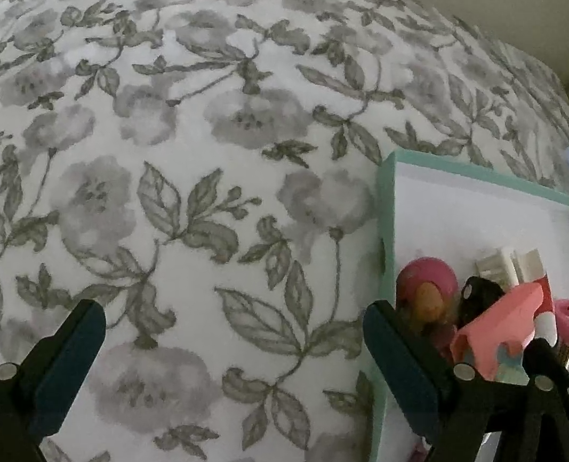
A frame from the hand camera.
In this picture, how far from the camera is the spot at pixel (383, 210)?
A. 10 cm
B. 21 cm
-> B. 21 cm
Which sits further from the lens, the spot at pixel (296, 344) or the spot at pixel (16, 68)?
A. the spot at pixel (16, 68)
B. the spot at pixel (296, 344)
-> A. the spot at pixel (16, 68)
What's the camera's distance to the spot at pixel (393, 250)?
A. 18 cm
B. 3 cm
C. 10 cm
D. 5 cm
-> A. 18 cm
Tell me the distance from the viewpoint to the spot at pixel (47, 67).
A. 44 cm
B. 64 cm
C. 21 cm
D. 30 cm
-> C. 21 cm
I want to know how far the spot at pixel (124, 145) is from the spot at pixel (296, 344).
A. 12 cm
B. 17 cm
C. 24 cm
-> B. 17 cm
